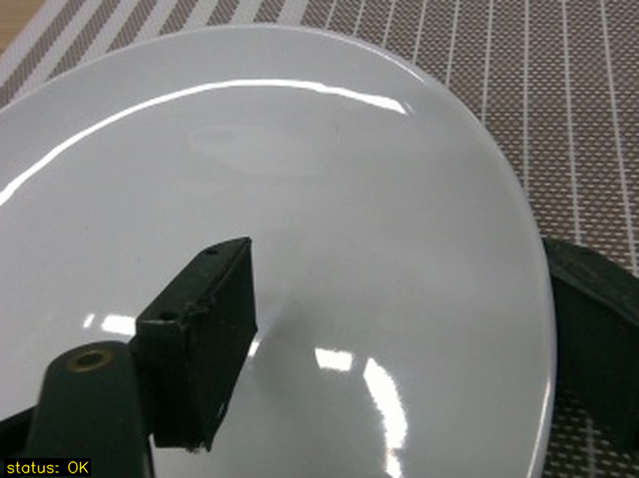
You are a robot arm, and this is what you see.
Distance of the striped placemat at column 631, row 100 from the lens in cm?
12.4 cm or so.

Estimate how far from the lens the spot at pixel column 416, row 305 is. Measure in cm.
The spot at pixel column 416, row 305 sits about 10.3 cm away.

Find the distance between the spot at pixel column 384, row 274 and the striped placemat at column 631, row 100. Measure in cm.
Around 9.5 cm, point to point.

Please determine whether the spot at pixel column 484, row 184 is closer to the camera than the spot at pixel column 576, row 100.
Yep

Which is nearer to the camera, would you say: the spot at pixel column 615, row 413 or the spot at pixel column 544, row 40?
Pretty sure it's the spot at pixel column 615, row 413.

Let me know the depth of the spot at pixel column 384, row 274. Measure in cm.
11.1 cm from the camera.

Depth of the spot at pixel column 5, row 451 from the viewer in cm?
That's 6.2 cm.

